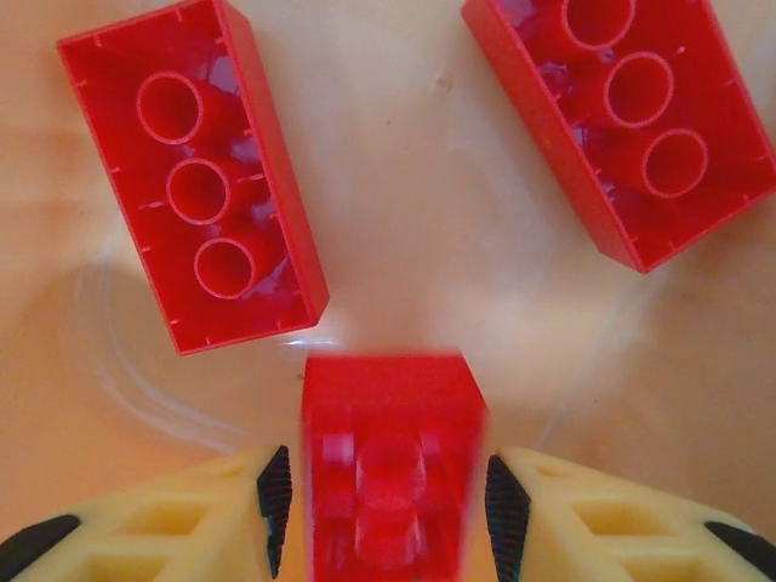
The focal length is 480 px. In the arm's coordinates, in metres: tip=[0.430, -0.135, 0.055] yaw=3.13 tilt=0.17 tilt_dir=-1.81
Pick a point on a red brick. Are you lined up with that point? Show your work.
Red brick: pixel (391, 460)
Going straight down, the gripper lands at: (388, 468)
Offset right in the picture ≈ 0.000 m
Offset up in the picture ≈ 0.006 m
Picture right, in the arm's axes = (cos(yaw), sin(yaw)) = (cos(3.13), sin(3.13)) = (-1.000, 0.012)
Picture up, in the arm's axes = (-sin(yaw), cos(yaw)) = (-0.012, -1.000)
Move = offset right * picture right + offset up * picture up = 0.000 * (-1.000, 0.012) + 0.006 * (-0.012, -1.000) = (0.000, -0.006) m
New position = tip + move = (0.430, -0.135) + (0.000, -0.006) = (0.430, -0.141) m
Distance to move = sqrt(0.000^2 + (-0.006)^2) = 0.006 m
Lined up (within 0.02 m)? 0.006 < 0.02, so yes
